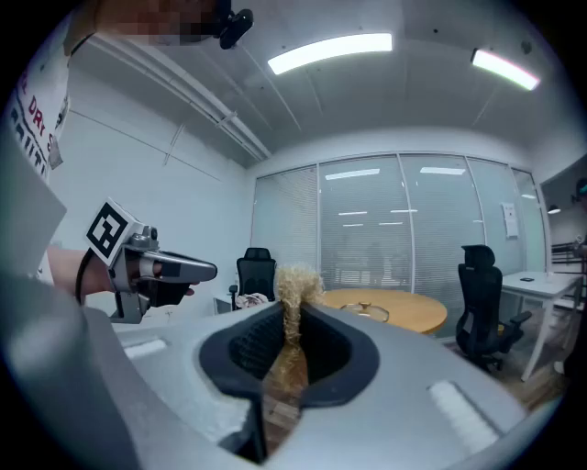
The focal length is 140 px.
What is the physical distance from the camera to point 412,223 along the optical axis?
52.35 inches

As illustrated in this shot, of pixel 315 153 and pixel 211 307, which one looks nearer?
pixel 211 307

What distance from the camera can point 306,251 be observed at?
1846 mm

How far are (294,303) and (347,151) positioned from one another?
2.264 meters

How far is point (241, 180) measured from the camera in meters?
2.468

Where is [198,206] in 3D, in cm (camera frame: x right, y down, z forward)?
(-133.6, -38.6, 168.5)

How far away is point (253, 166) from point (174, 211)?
167.8cm

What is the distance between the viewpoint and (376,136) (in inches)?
64.74

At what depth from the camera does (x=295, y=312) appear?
0.095 m

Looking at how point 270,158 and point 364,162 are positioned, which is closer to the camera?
point 364,162

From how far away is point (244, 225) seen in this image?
2.351m

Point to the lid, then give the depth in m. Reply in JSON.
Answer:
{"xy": [365, 311], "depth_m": 0.745}

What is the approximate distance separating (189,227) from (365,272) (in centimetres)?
227.2

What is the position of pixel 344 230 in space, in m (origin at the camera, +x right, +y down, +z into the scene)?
(0.621, -0.037, 1.676)

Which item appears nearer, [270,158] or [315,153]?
[315,153]

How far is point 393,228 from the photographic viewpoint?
1429mm

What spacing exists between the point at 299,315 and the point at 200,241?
2.054m

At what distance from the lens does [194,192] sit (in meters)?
1.636
